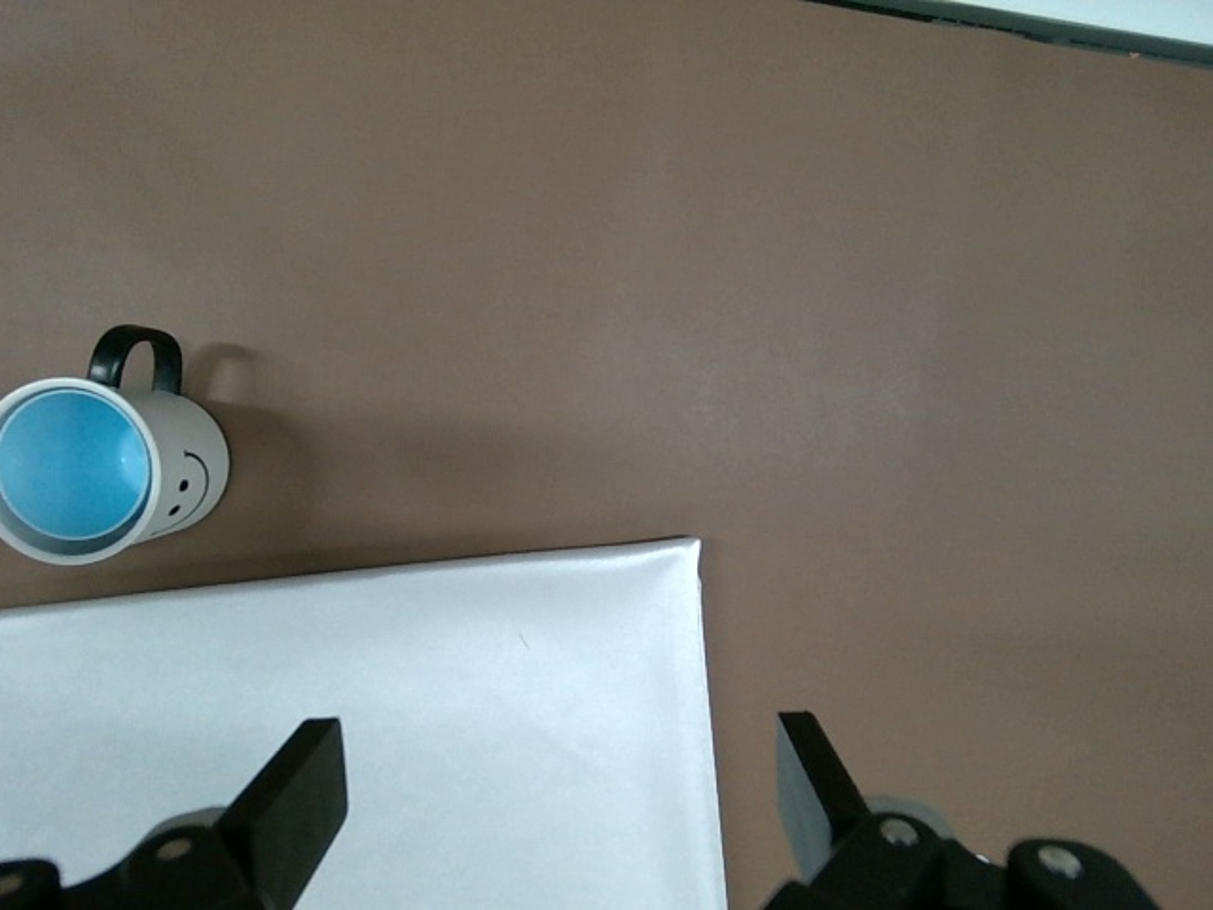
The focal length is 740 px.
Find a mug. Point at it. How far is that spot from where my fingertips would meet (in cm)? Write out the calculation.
Where the fingertips would meet: pixel (562, 725), depth ≈ 16.4 cm
Mug: pixel (110, 469), depth ≈ 41.0 cm
Forward = object depth - fingertip depth = 41.0 - 16.4 = 24.6 cm
Right of the fingertips ≈ -27.1 cm
Down from the fingertips ≈ -5.3 cm
Straight-line distance = √(forward² + right² + down²) = √(24.6² + (-27.1)² + (-5.3)²) = 37.0 cm
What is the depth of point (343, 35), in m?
0.445
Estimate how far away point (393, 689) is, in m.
0.460
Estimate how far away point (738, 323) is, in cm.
46.1
